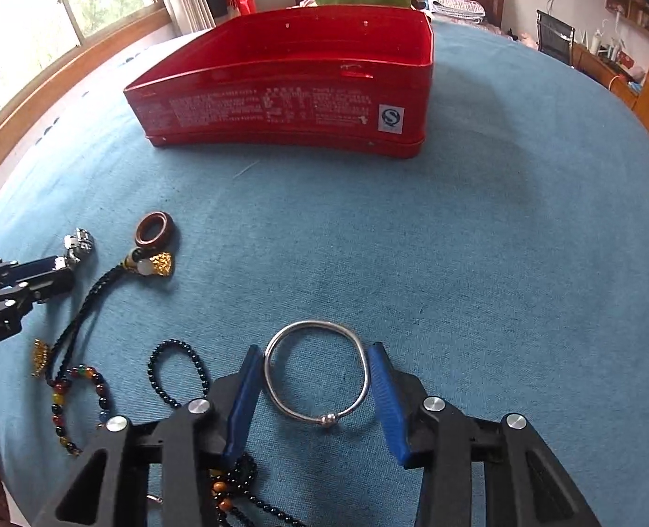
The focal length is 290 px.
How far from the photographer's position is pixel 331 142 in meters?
0.181

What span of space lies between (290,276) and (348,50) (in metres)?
0.319

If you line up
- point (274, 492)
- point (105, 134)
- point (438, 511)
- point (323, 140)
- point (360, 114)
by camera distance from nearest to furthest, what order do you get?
point (438, 511), point (274, 492), point (360, 114), point (323, 140), point (105, 134)

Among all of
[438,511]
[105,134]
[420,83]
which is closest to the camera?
[438,511]

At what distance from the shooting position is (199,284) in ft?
0.473

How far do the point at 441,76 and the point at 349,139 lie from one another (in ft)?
0.584

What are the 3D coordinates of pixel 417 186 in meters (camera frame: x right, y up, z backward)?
(0.057, 0.047, -0.165)

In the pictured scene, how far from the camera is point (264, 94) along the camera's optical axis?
0.158 m

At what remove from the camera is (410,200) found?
0.160 meters

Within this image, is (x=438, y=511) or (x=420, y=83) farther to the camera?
(x=420, y=83)

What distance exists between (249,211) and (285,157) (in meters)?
0.050

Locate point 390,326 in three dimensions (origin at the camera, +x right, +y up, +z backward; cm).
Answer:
(3.0, -2.8, -12.6)

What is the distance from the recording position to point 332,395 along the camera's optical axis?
0.370 feet

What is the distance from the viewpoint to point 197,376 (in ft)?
0.393

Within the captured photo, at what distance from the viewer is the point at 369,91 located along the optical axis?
5.57 inches

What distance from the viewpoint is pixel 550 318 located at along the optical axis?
0.118 m

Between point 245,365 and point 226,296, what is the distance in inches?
1.91

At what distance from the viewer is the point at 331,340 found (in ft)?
0.410

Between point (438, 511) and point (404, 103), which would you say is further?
point (404, 103)

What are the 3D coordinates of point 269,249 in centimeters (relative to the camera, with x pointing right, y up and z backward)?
(-2.9, 0.7, -15.0)

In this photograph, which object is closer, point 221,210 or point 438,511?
point 438,511

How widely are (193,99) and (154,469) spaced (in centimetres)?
23.3

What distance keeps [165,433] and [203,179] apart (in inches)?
6.69
